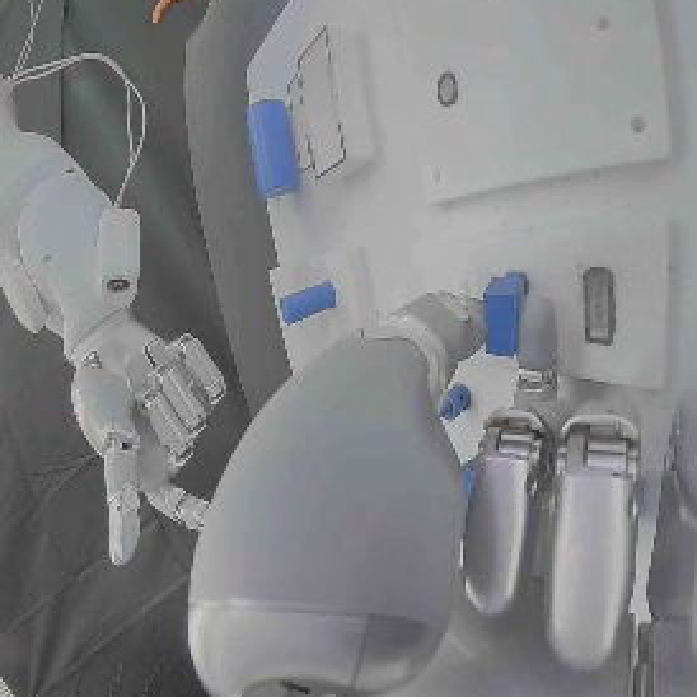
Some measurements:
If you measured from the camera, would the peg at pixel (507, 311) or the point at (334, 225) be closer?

The peg at pixel (507, 311), it seems.

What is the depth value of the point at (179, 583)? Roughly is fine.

That's 39 in.

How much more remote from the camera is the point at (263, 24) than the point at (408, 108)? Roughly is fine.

I'd say 5 in.

